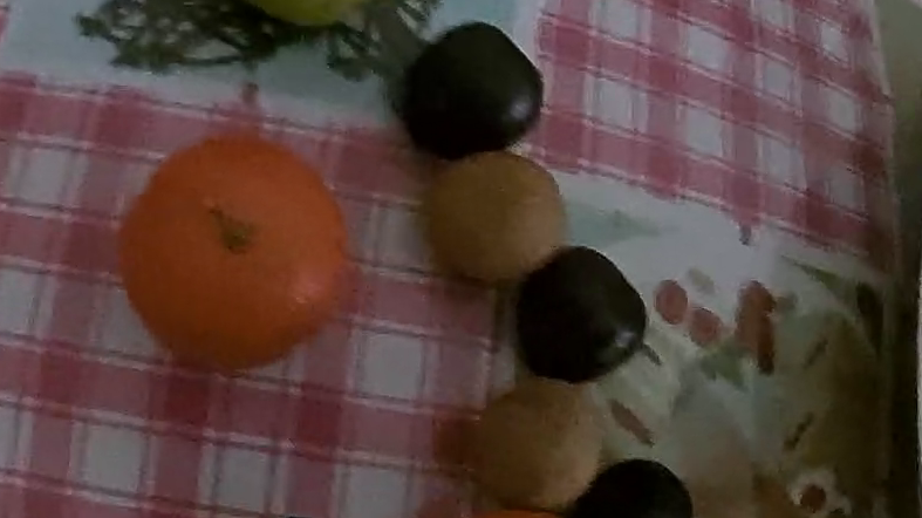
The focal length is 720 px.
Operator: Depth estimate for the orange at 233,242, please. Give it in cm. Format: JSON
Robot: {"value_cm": 10.4}
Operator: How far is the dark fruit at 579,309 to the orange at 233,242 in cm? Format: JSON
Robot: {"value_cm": 6.5}
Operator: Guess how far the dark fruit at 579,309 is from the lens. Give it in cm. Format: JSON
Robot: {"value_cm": 13.6}
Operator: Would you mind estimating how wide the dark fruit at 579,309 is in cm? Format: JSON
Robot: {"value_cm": 2.6}
